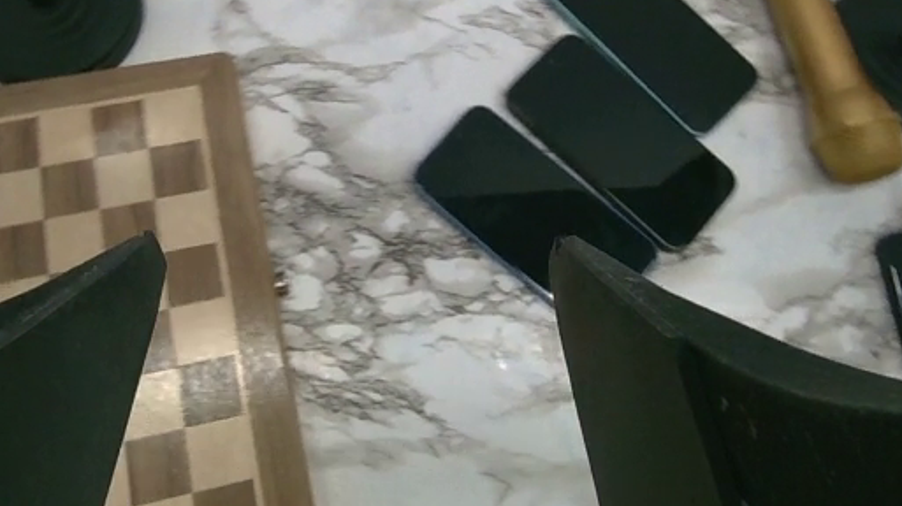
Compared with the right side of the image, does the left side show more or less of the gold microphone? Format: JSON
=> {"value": "less"}
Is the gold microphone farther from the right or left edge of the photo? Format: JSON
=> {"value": "left"}
